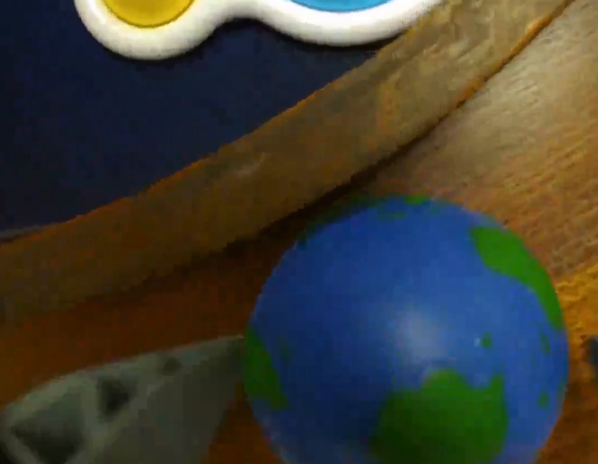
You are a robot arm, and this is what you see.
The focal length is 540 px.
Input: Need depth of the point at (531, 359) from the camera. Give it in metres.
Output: 0.08
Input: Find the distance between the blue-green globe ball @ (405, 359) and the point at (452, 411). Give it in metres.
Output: 0.01
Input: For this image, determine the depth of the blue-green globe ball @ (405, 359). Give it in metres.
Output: 0.08
